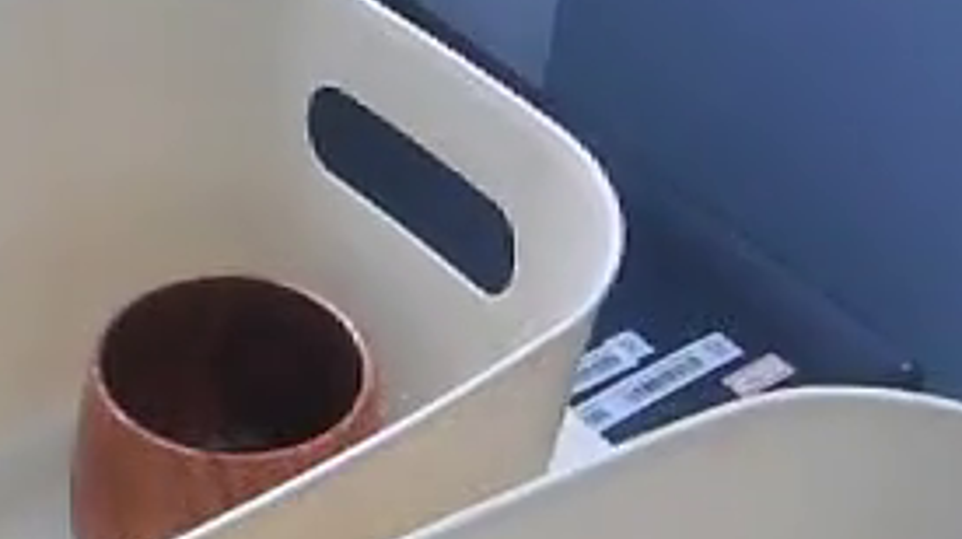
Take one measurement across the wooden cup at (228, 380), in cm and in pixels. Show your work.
True size ≈ 7.2 cm
Edge pixels: (70, 463), (344, 321)
Size in pixels = √((344 - 70)² + (463 - 321)²) = 309 px
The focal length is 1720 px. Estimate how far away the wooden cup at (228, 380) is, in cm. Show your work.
Depth = focal length · true size / size in pixels = 1720 · 7.2 / 309 = 40.1 cm
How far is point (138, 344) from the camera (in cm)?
40.3
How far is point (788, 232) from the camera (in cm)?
92.7
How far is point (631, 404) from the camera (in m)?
0.763
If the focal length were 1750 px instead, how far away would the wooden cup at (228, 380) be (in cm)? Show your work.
Depth = focal length · true size / size in pixels = 1750 · 7.2 / 309 = 40.8 cm
